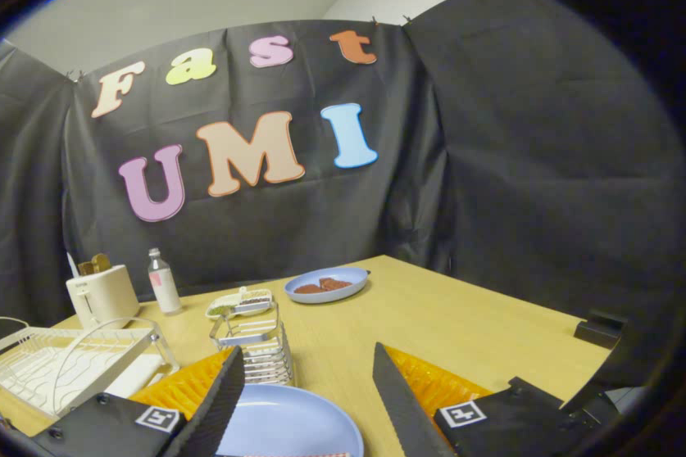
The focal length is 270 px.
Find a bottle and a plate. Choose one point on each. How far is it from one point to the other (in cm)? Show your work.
Bottle: at (162, 282), depth ≈ 59.8 cm
Plate: at (352, 274), depth ≈ 63.4 cm
Gap in the image plane ≈ 47.4 cm
Depth gap = 63.4 - 59.8 = 3.6 cm
Distance = √(gap in the image plane² + depth gap²) = √(47.4² + 3.6²) = 47.5 cm
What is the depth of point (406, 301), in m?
0.451
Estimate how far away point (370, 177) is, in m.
0.917
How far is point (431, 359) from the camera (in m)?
0.264
